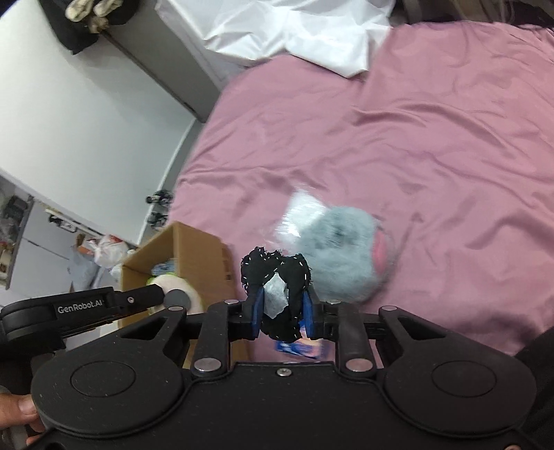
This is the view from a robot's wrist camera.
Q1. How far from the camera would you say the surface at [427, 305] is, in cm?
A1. about 19.1 centimeters

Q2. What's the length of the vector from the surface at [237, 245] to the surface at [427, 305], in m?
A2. about 0.247 meters

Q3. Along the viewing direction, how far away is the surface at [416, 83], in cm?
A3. about 28.8 centimeters

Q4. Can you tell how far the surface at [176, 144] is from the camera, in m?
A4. about 1.435 meters

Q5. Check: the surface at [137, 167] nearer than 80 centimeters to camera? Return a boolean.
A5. false

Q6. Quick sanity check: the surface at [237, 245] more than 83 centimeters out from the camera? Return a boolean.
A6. false

